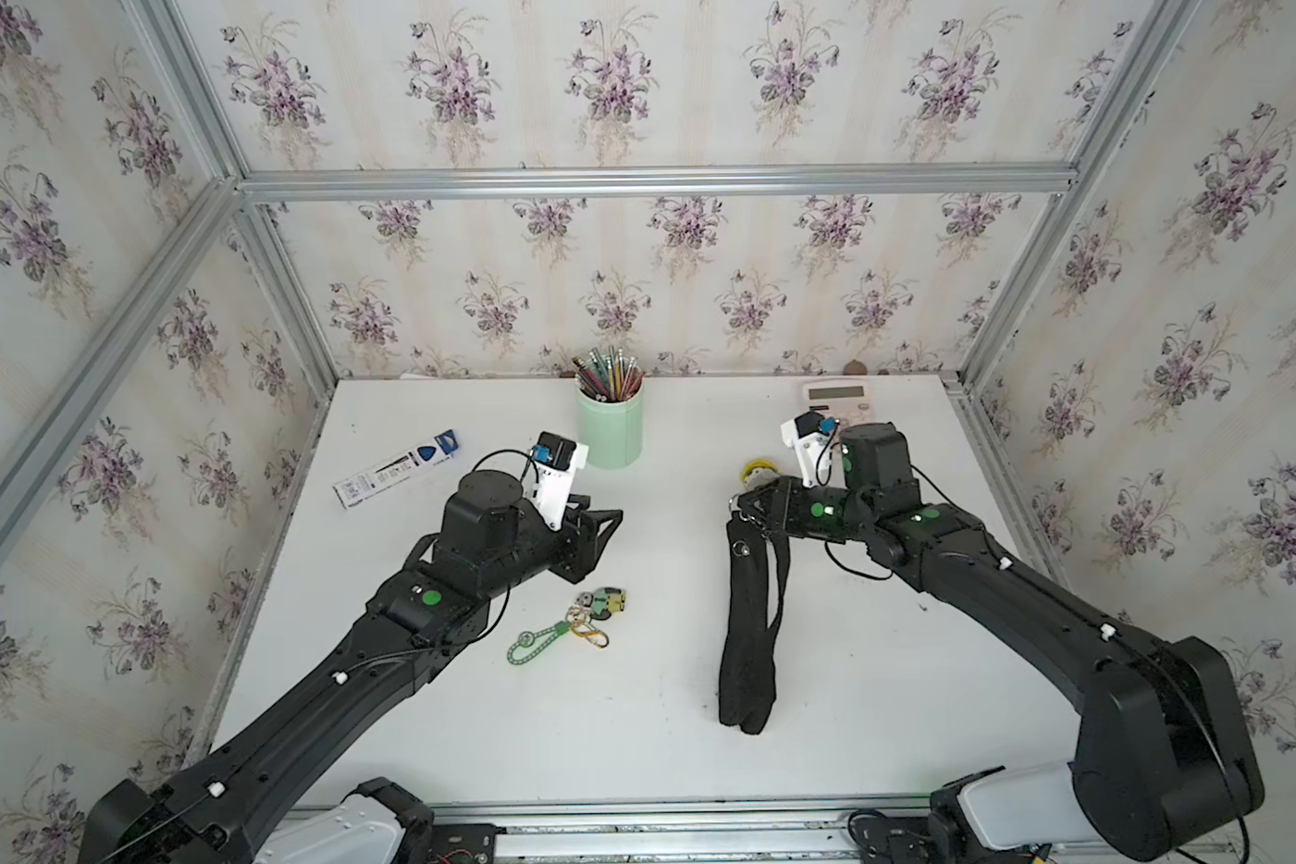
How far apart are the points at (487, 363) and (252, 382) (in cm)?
38.6
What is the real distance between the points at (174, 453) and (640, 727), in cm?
69.4
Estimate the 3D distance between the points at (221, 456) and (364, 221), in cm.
40.8
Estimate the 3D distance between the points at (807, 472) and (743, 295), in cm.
48.3
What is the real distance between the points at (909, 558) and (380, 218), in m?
0.891
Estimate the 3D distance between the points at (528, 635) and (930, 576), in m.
0.530
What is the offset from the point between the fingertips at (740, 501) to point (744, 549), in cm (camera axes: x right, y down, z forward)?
0.1, 5.6, -2.2
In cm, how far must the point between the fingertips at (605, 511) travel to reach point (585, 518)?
8.4
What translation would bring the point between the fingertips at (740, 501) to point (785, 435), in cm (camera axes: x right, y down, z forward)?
4.7, -8.4, -4.4
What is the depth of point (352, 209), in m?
1.030
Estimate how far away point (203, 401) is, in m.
0.928
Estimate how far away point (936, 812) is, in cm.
67.8
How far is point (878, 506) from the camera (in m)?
0.668
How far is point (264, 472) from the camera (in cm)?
107.5
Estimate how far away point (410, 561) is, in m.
0.600
